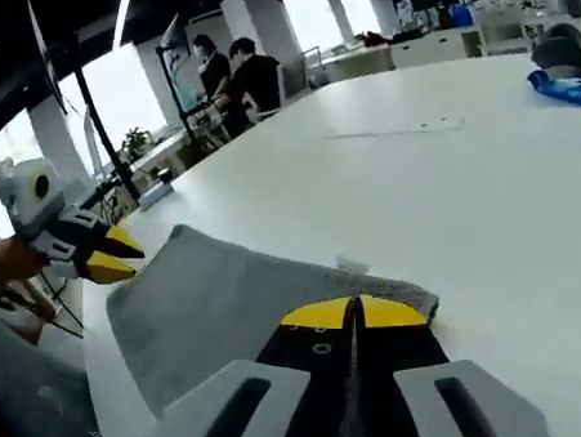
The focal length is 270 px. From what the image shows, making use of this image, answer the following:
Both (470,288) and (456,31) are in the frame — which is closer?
(470,288)

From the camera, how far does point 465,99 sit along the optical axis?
377 mm

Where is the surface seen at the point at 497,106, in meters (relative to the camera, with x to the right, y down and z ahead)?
(0.321, -0.169, 0.309)

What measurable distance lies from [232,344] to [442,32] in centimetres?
292.6

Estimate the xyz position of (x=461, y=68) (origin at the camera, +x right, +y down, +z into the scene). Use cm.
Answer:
(45.7, -40.2, 55.0)

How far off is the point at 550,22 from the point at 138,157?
436.0cm

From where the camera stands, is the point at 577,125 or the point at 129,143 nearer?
the point at 577,125

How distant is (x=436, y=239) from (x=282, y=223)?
0.572 feet

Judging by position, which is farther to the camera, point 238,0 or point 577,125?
point 238,0

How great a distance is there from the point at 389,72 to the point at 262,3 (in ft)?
13.495

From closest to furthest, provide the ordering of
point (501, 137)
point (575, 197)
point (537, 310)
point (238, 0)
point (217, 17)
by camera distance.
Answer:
point (537, 310)
point (575, 197)
point (501, 137)
point (238, 0)
point (217, 17)

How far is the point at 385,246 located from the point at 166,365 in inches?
8.60

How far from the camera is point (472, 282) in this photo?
0.486ft

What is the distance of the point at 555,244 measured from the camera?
0.403ft

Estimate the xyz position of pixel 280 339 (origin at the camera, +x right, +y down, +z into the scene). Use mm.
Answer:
(-5, 38, 80)

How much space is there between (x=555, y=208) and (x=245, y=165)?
54.9cm

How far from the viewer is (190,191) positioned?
1.994 feet

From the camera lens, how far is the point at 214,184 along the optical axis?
22.14 inches

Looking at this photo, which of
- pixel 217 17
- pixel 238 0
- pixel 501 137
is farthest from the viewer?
pixel 217 17

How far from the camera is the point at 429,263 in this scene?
17.9 centimetres

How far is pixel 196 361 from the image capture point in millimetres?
187

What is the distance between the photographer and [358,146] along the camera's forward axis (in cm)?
40.6

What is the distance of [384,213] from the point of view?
250 mm
